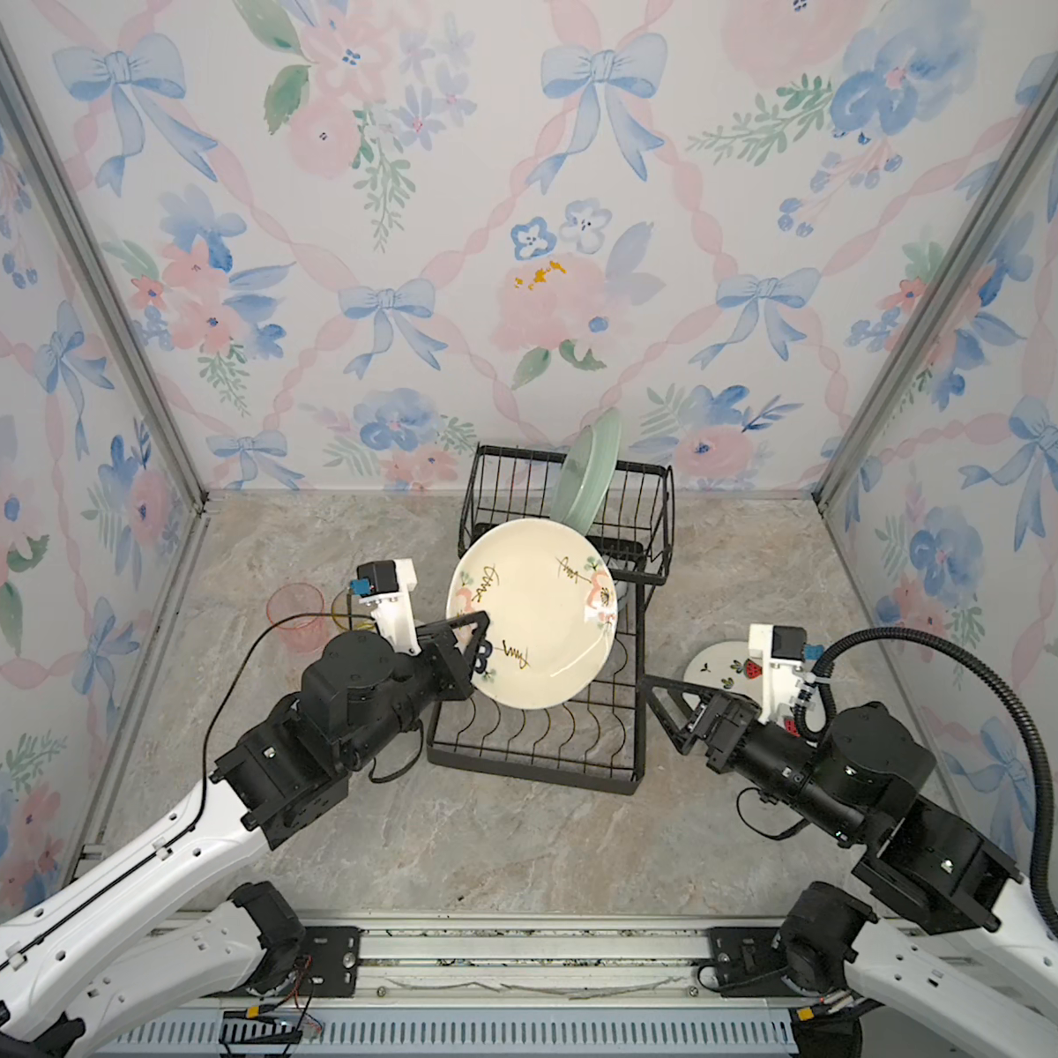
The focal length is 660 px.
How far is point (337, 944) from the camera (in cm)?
76.5
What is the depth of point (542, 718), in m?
0.938
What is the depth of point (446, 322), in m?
1.005
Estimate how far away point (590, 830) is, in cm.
85.2
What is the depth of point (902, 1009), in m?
0.604
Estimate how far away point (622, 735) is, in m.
0.911
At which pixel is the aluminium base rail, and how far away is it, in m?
(645, 988), 0.739 m
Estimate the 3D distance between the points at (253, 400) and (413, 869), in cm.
77.6
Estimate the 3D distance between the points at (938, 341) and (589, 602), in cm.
72.5
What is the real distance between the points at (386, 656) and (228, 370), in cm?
75.1
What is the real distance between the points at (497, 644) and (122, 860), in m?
0.375
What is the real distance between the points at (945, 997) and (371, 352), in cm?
103.5
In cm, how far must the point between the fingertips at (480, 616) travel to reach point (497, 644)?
3.4
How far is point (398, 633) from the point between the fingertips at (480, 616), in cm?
11.1
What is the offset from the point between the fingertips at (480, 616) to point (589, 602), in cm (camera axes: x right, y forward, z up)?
11.9, 3.6, 1.3
